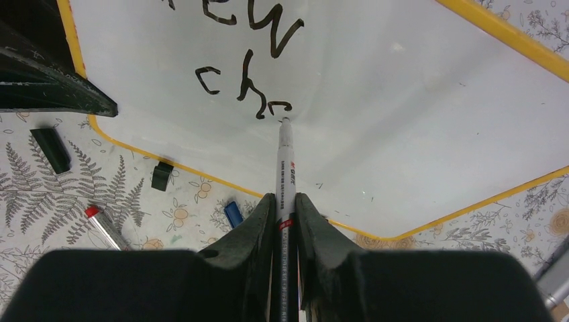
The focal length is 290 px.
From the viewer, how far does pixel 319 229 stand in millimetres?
95

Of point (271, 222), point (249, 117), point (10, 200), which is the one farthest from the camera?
point (10, 200)

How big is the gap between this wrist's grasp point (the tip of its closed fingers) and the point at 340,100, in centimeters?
6.5

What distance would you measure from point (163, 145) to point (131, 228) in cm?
10.4

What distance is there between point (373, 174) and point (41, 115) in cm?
28.1

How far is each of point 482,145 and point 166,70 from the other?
0.636 ft

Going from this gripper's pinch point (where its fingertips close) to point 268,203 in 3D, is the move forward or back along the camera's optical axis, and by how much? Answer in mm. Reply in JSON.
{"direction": "back", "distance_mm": 24}

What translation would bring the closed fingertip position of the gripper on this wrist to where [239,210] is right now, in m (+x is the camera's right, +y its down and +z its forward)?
(-0.048, 0.030, 0.149)

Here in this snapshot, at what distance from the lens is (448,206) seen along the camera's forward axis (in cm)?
23.4

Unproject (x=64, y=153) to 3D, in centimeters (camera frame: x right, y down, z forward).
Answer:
(-19.7, -1.0, 25.3)

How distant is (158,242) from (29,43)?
0.195 m

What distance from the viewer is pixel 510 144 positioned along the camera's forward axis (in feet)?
0.552

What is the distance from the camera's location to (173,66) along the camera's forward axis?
166 millimetres

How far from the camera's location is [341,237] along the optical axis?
90 mm

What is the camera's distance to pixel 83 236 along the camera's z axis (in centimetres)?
27.4

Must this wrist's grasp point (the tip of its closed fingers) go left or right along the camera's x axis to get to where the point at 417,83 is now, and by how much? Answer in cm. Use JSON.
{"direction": "right", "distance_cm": 6.7}

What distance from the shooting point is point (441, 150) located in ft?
0.599

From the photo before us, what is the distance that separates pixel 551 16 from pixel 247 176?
0.381 m

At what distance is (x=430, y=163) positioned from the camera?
195 mm

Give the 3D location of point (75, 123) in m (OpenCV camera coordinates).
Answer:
(-0.186, -0.036, 0.253)

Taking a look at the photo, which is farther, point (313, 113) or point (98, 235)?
point (98, 235)

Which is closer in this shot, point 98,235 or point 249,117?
point 249,117

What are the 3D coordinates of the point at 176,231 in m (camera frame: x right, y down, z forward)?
(-0.112, 0.068, 0.291)

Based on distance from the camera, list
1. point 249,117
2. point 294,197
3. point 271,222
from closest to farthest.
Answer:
point 271,222, point 294,197, point 249,117

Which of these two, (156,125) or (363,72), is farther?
(156,125)

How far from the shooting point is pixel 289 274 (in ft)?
0.337
